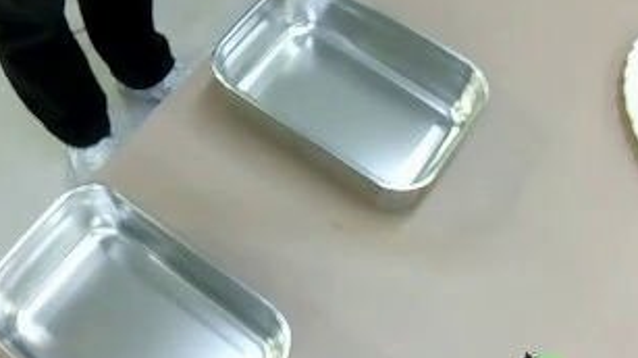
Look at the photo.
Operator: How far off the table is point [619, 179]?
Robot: Around 0 mm
